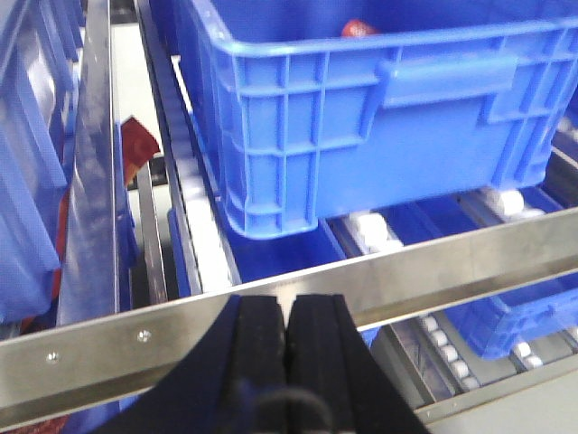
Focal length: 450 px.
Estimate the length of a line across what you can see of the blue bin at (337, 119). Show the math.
Physical span ≈ 35.1 cm
Opposite edges: (196, 119), (558, 119)
Span in the image = 558 − 196 = 362 px
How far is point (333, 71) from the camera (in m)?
0.304
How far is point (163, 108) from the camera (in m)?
0.564
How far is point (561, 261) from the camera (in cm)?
42.5
